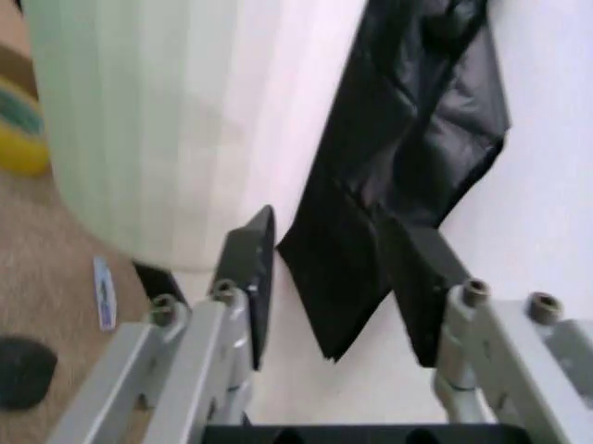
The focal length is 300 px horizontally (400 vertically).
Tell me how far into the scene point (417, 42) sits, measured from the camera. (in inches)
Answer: 15.0 in.
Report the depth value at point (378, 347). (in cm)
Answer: 38.8 cm.
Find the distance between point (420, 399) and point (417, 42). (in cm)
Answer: 33.6 cm.
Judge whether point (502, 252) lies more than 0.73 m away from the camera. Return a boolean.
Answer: False
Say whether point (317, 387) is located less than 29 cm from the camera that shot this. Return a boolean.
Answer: False
